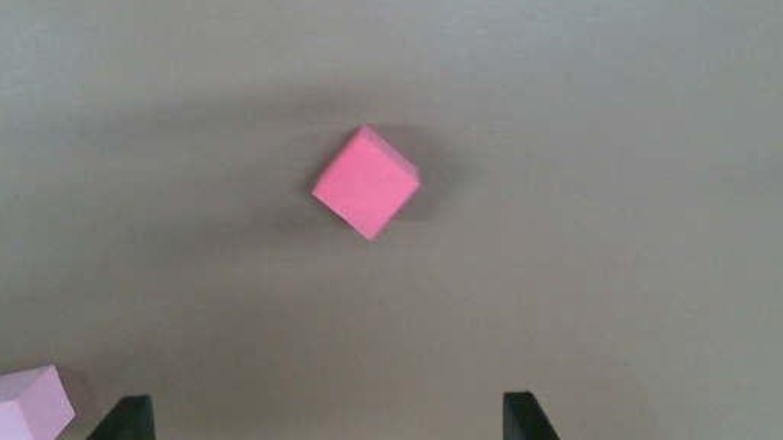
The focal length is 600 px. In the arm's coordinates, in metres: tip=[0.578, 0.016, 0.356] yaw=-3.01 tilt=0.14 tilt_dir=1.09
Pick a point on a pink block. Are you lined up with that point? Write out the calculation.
Pink block: at (368, 183)
Going straight down, the gripper lands at: (383, 172)
Error right in the image ≈ -0.012 m
Error up in the image ≈ -0.007 m
Image right, in the arm's axes = (cos(yaw), sin(yaw)) = (cos(-3.01), sin(-3.01)) = (-0.991, -0.131)
Image up, in the arm's axes = (-sin(yaw), cos(yaw)) = (0.131, -0.991)
Move = error right × image right + error up × image up = -0.012 × (-0.991, -0.131) + (-0.007) × (0.131, -0.991) = (0.011, 0.009) m
Target = tip + move = (0.578, 0.016) + (0.011, 0.009) = (0.589, 0.025) m
Length of the move = √(0.011² + 0.009²) = 0.014 m
Lined up (within 0.02 m)? 0.014 < 0.02, so yes
